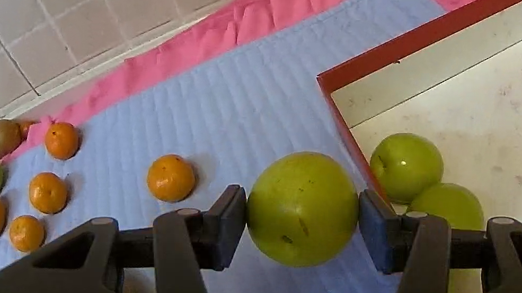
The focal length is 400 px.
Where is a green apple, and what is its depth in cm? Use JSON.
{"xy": [302, 210], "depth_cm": 12.4}
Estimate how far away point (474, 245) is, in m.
0.090
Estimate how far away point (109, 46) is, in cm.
45.5
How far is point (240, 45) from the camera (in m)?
0.440
